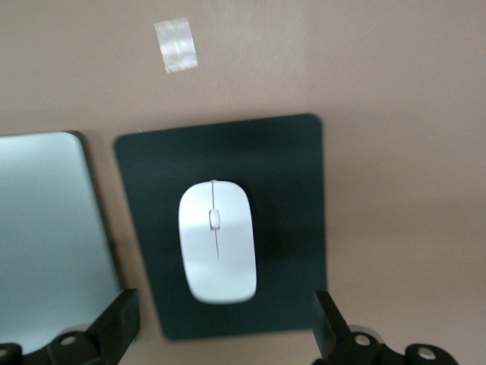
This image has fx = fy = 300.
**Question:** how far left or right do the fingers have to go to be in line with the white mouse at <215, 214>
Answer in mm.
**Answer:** left: 15 mm

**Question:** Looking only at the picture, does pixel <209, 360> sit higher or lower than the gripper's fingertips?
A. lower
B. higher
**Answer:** A

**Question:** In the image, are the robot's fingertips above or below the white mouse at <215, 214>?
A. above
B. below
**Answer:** B

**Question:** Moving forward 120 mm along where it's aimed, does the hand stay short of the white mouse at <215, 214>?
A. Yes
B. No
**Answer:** B

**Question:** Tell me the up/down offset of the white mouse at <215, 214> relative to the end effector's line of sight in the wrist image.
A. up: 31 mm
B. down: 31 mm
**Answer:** A

